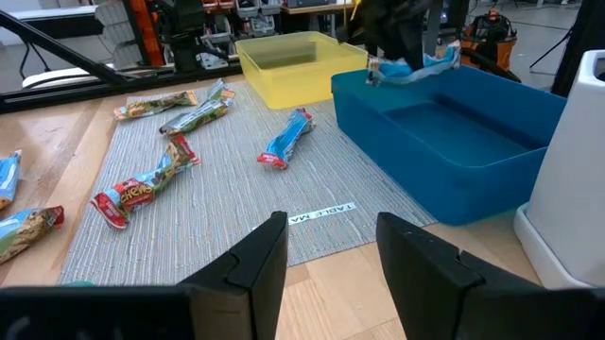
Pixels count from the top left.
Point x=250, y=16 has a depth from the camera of 213.0 cm.
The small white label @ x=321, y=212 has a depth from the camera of 29.8 cm.
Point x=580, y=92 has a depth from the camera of 16.6 cm.
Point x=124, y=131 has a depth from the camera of 47.4 cm.
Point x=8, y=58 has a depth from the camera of 422.9 cm.
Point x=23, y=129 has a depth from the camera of 50.9 cm.
